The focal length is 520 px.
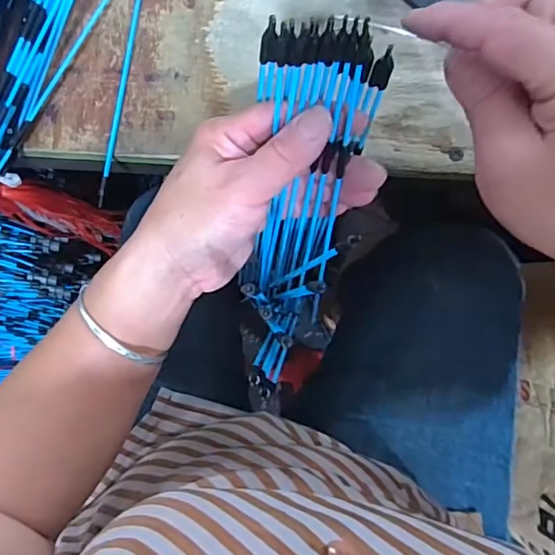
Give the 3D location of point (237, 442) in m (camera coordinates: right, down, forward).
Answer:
(-0.036, 0.119, 0.390)

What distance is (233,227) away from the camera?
0.24 metres

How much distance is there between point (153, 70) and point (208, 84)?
0.116 ft

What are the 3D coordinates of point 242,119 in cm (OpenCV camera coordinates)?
(-2.0, -7.8, 25.2)

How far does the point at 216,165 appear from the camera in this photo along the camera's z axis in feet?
0.79

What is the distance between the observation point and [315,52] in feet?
0.73

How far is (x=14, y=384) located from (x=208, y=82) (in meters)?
0.21

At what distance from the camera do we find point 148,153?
304mm

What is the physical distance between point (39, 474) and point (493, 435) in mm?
337

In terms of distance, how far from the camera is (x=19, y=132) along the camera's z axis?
286 millimetres

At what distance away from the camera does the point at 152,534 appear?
8.29 inches

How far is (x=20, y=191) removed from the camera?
0.42m

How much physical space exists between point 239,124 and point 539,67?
0.392ft

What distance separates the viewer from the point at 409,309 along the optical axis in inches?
17.77

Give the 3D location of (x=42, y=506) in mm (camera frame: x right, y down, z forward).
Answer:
(-128, 122, 266)

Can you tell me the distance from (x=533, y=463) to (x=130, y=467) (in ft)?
1.67

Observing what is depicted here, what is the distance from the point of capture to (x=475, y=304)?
0.45m

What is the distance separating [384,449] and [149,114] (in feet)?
1.01
